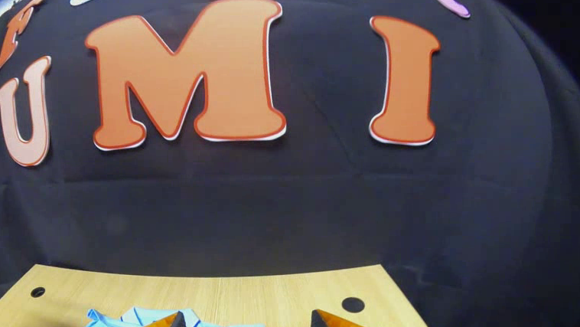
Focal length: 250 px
> How far does the spot at pixel (x=220, y=305) lie from the point of view of this shot?
[1] 85 mm
[2] 408 mm
[3] 896 mm
[4] 186 mm
[2]
> If you measured straight from the spot at pixel (x=361, y=87) to the spot at pixel (x=163, y=60) with a ruler, what would you get?
[1] 558 mm
[2] 322 mm
[2]
> Camera-to-spot at pixel (x=205, y=128) range?
[1] 187 mm
[2] 133 mm
[3] 263 mm
[4] 371 mm
[4]
> Of the spot at pixel (x=95, y=218) and the spot at pixel (x=163, y=60), is the latter farther from the camera?
[1] Yes
[2] No
[2]
> From this vantage point, how far off is the spot at pixel (x=396, y=263)?
[1] 568 mm
[2] 268 mm
[3] 127 mm
[4] 60 mm
[1]
> Does the spot at pixel (x=282, y=220) or the spot at pixel (x=361, y=87) sit farther from the camera?
[1] the spot at pixel (x=361, y=87)
[2] the spot at pixel (x=282, y=220)
[2]
> How far is it from the spot at pixel (x=220, y=305) over to the spot at pixel (x=205, y=128)?
[1] 191 mm
[2] 396 mm
[2]
